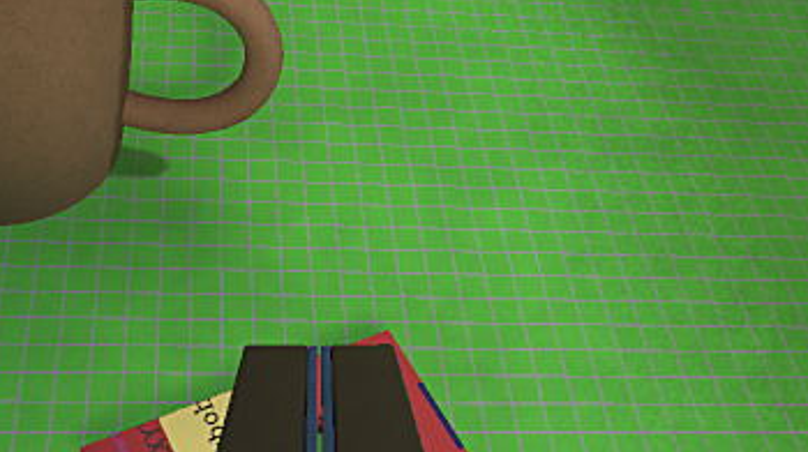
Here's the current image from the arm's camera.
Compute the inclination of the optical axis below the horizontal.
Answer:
49°
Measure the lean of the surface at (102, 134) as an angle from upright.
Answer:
6°
